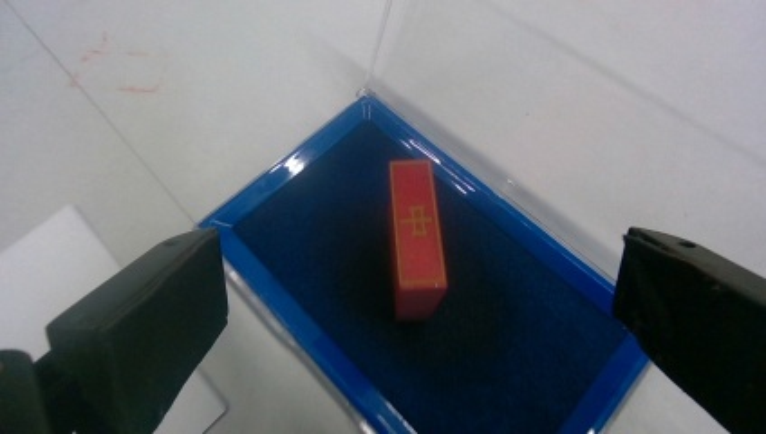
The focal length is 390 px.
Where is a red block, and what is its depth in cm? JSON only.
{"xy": [416, 237], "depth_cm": 8.8}
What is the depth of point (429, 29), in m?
0.197
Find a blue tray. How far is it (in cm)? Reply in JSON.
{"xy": [298, 299], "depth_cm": 12.5}
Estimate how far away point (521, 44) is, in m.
0.191
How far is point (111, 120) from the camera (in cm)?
17.6
